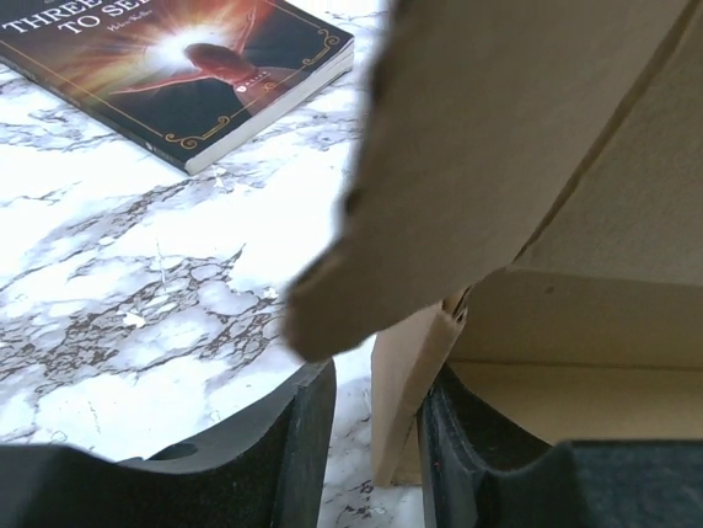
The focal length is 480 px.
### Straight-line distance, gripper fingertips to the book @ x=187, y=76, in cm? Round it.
23

